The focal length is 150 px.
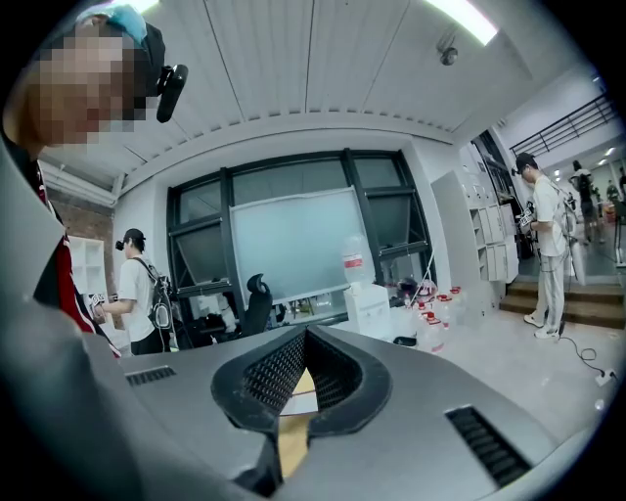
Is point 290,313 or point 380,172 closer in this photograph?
point 290,313

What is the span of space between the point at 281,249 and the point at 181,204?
68.85 inches

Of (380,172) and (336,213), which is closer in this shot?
(336,213)

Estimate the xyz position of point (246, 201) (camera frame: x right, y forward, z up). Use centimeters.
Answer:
(-84.6, 186.4, 66.8)

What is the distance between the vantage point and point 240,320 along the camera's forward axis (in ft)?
5.084

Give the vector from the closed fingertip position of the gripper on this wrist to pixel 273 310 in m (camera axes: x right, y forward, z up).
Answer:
(-0.453, 1.680, -0.727)

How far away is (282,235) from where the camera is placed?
5.793ft

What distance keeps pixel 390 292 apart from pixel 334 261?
1.154 meters

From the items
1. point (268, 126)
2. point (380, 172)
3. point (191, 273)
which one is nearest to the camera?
point (268, 126)

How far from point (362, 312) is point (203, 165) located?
2.450 m

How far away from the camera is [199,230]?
166.2 centimetres

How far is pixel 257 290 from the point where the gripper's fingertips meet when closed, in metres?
1.271

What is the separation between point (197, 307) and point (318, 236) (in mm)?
1991

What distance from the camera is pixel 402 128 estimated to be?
1.567 m

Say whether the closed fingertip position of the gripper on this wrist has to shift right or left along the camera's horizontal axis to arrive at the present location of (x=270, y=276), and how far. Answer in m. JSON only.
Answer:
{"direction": "left", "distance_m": 0.458}

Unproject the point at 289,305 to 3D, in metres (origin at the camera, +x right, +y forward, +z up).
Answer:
(-0.260, 1.824, -0.720)

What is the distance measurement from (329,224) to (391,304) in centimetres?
141.1

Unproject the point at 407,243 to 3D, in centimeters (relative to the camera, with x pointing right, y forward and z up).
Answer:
(157.2, 210.2, 11.1)

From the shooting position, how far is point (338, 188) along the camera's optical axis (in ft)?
6.442

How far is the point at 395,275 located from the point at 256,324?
2.090 metres

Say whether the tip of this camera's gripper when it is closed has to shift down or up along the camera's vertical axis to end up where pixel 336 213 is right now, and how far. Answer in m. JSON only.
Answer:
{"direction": "up", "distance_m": 0.517}

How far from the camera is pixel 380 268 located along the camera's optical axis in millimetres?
1709

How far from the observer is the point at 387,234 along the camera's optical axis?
2015 mm

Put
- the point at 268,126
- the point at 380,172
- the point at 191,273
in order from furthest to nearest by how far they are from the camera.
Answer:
1. the point at 380,172
2. the point at 191,273
3. the point at 268,126

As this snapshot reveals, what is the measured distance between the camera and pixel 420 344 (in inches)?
40.89

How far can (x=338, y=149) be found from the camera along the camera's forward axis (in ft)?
6.014
